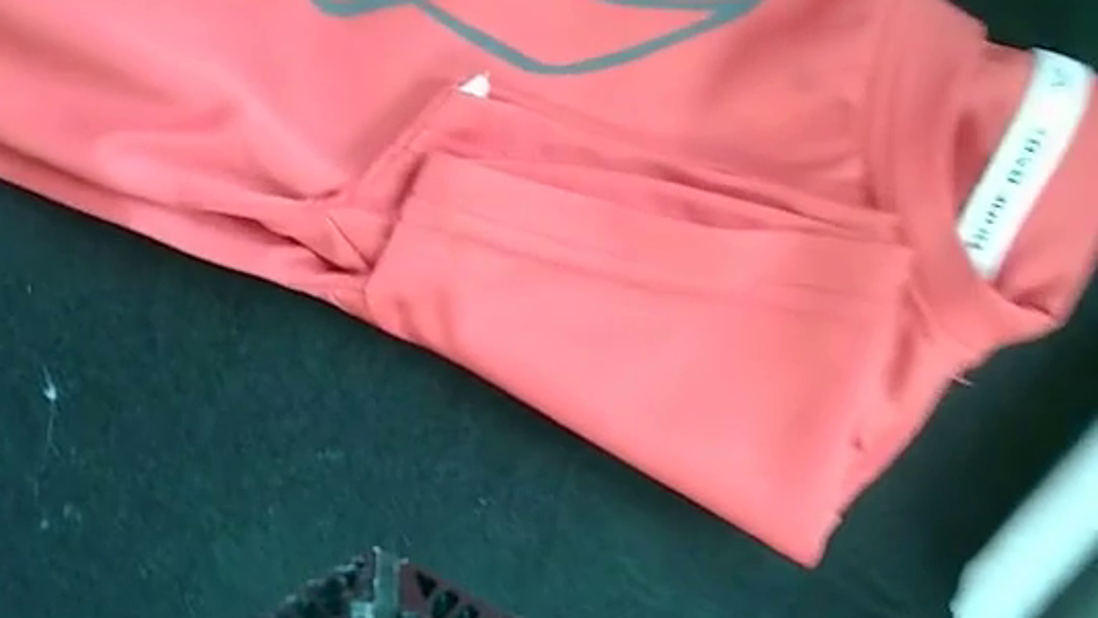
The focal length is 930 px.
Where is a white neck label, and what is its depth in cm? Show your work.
Pixel: (1014, 171)
Endpoints: (994, 152), (1050, 178)
Size in the image = √((1050 − 994)² + (178 − 152)²) = 62 px
Physical size ≈ 1.4 cm
Depth = focal length × physical size ÷ size in the image = 930 × 1.4 ÷ 62 = 21.0 cm
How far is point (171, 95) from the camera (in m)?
0.21
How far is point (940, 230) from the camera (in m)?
0.23
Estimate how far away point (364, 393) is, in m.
0.24
